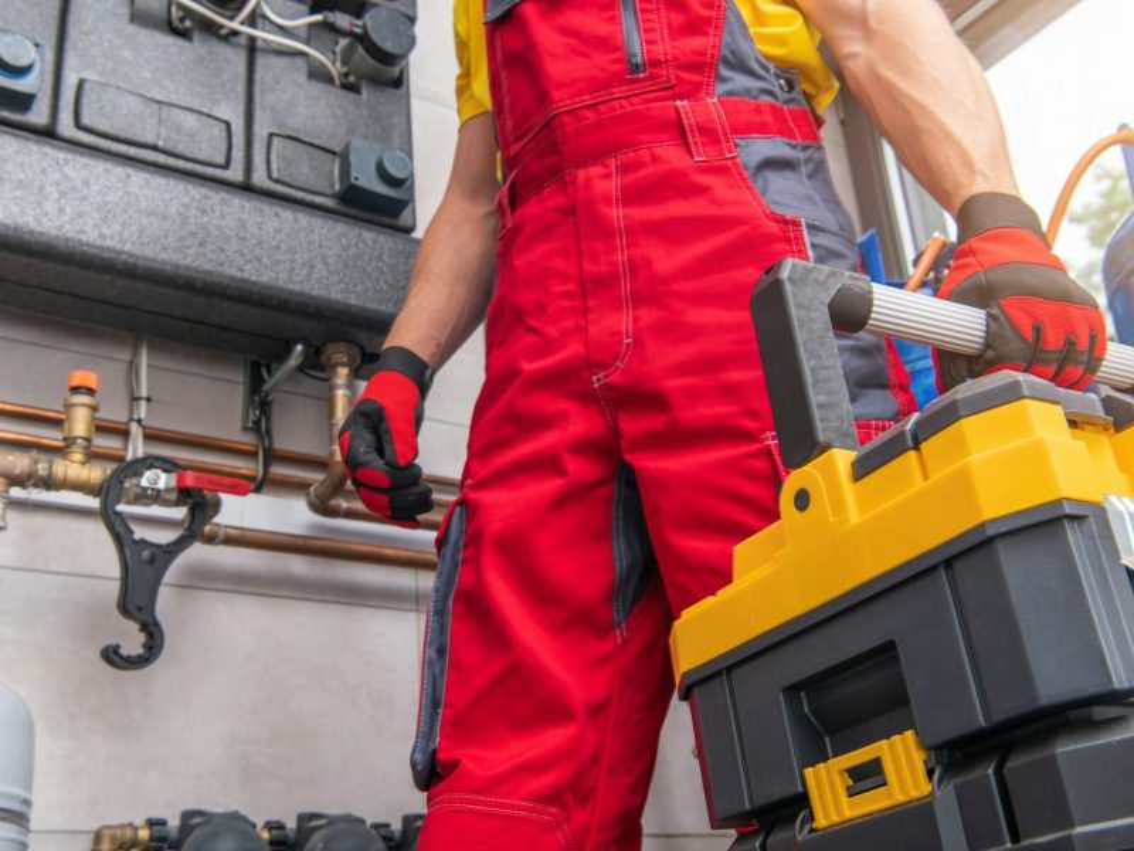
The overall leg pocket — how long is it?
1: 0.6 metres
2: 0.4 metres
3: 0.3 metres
3
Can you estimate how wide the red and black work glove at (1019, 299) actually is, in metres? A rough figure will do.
0.1 metres
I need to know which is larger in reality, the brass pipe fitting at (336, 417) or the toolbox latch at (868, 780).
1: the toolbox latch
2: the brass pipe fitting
2
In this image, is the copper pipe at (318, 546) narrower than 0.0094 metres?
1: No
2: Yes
1
